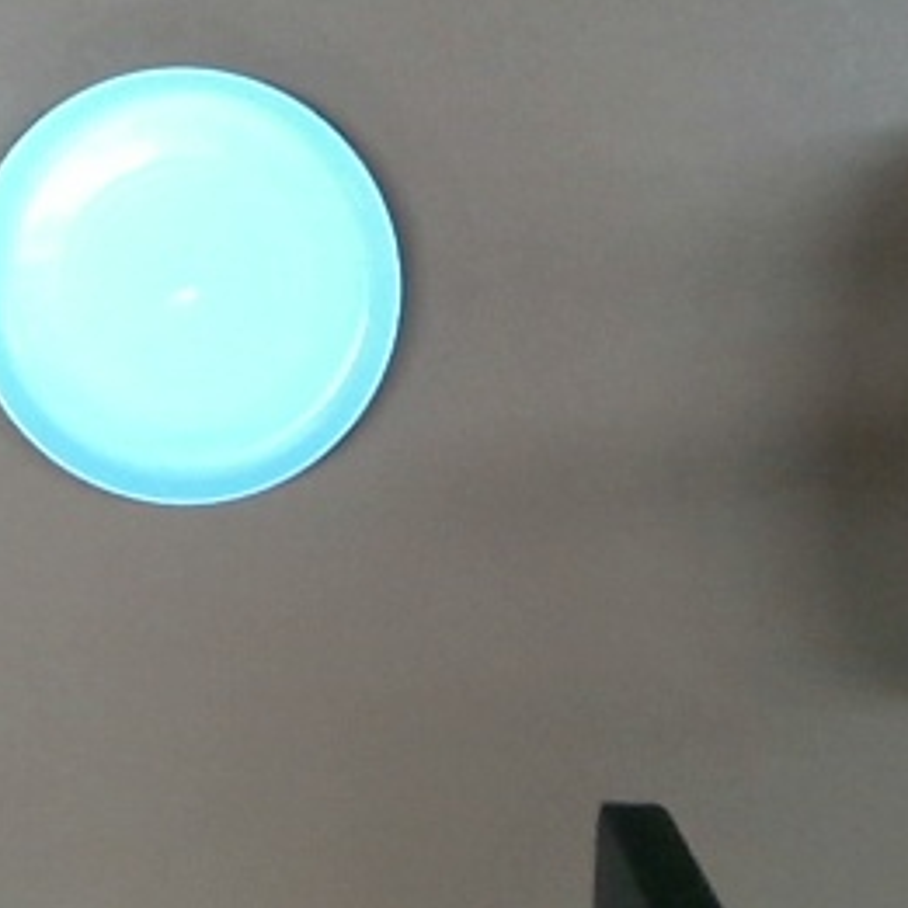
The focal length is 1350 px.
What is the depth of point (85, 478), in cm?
58.8
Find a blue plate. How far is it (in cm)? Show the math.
Location: (182, 283)
Edge pixels: (182, 71), (182, 502)
Size in the image = 502 - 71 = 431 px
Physical size ~ 18.5 cm
Distance = focal length * physical size / size in the image = 1350 * 18.5 / 431 = 57.9 cm
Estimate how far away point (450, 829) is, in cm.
61.9
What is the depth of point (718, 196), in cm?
57.9
